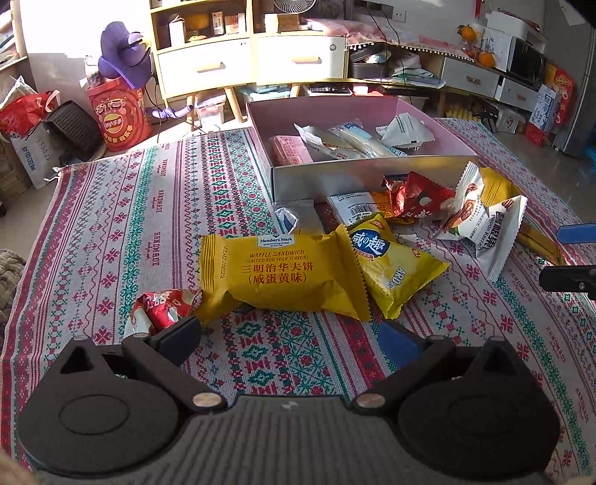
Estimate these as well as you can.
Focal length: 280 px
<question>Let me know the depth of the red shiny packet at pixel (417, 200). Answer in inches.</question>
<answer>Maybe 8.1 in.</answer>
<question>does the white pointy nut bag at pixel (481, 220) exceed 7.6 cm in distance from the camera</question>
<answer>Yes</answer>
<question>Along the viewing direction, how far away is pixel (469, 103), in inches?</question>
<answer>The depth is 50.5 in.</answer>
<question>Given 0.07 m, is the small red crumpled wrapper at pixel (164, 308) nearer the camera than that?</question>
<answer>No</answer>
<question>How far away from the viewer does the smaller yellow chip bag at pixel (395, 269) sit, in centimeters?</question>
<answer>Close to 17.7 cm.</answer>
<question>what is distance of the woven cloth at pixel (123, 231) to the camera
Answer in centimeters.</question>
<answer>Maybe 24.5 cm.</answer>
